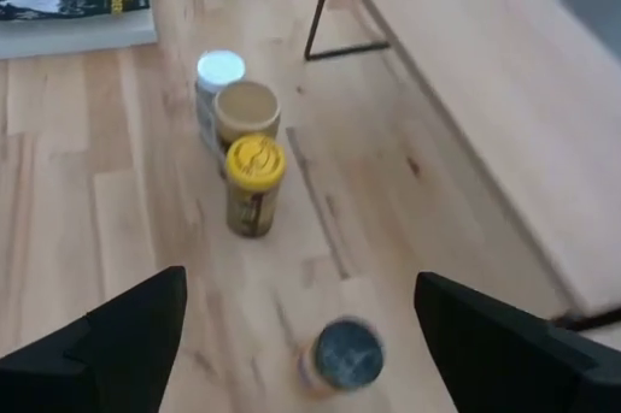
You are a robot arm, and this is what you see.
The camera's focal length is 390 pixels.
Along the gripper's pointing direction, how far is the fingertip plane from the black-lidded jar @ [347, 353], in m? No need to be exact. Something like 0.11 m.
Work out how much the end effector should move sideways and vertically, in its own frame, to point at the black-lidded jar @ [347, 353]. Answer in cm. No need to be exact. It's 4 cm to the right and 11 cm down in the gripper's frame.
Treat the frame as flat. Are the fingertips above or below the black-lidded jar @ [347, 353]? In the frame, the fingertips are above the black-lidded jar @ [347, 353].
